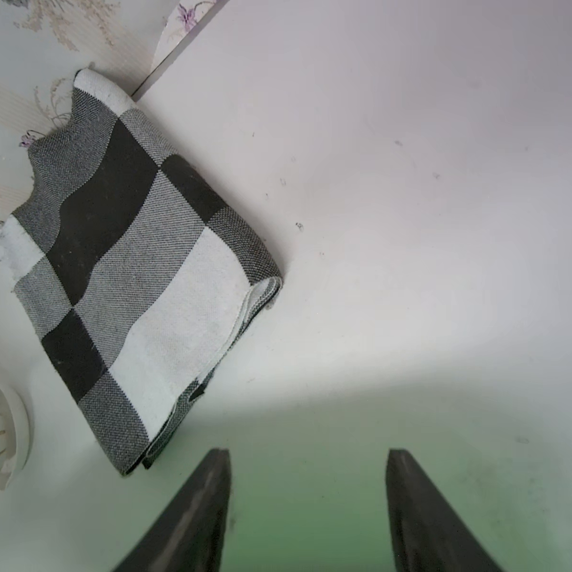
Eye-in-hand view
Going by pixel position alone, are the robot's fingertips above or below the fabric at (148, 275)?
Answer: below
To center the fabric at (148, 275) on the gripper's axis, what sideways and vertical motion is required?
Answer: left 13.2 cm; down 2.9 cm
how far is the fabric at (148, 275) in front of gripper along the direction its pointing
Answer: about 18.7 cm
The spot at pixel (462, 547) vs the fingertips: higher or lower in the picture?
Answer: lower
